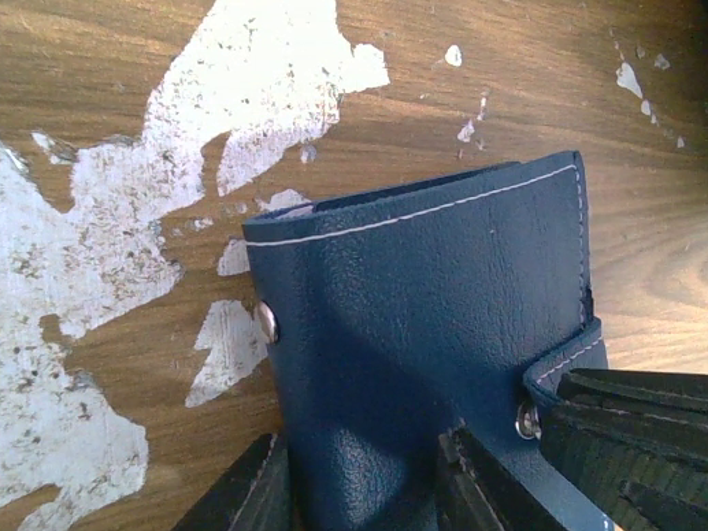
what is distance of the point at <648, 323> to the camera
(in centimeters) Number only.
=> 16.7
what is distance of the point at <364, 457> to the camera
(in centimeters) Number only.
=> 8.6
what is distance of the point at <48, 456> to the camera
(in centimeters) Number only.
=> 7.7
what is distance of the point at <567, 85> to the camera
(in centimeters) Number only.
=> 13.5
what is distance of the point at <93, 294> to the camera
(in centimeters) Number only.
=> 7.8
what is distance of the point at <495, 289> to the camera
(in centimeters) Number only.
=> 9.9
